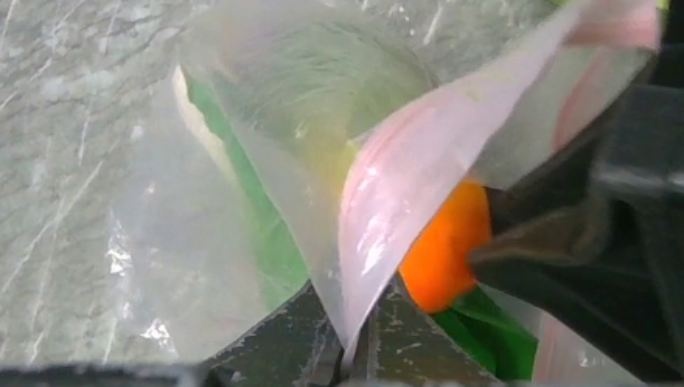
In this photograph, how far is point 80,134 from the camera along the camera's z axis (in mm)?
417

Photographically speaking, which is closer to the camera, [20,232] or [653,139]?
[653,139]

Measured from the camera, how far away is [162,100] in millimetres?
398

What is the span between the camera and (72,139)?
0.42 meters

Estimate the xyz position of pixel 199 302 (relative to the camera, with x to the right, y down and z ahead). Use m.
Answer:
(-0.074, 0.057, 0.364)

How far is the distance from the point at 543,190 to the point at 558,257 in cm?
4.4

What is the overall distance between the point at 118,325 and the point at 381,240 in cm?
30.2

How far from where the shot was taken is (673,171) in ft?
0.31

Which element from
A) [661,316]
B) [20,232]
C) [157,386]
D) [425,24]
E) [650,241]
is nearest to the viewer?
[157,386]

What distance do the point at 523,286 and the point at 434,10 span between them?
0.24m

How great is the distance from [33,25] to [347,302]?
411 mm

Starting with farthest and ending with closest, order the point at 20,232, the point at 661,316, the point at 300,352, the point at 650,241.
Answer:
1. the point at 20,232
2. the point at 661,316
3. the point at 650,241
4. the point at 300,352

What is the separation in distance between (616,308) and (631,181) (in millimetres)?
70

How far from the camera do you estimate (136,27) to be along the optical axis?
424 millimetres

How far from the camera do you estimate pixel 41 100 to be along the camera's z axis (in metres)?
0.43

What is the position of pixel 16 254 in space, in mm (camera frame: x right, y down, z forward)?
(-191, 35, 411)

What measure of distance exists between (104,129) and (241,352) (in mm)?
357

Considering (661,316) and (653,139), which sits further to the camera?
(661,316)

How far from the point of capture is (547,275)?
165 millimetres

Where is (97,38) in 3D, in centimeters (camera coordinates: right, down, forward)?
(-15.2, -9.7, 42.8)

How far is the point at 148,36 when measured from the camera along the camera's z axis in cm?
42.0

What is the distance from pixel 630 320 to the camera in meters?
0.16
